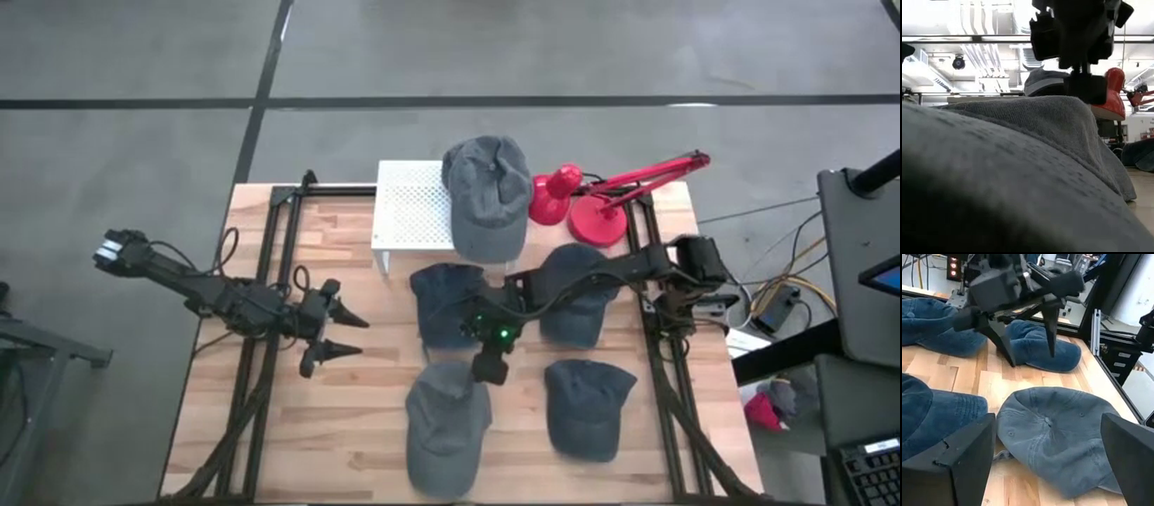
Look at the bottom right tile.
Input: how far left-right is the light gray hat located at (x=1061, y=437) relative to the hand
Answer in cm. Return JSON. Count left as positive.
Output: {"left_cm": -4.1}
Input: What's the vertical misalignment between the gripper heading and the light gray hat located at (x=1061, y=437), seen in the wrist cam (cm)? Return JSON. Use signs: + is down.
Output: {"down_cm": 14.3}
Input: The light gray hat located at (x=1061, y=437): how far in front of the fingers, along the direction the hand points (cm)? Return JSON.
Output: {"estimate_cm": 20.4}
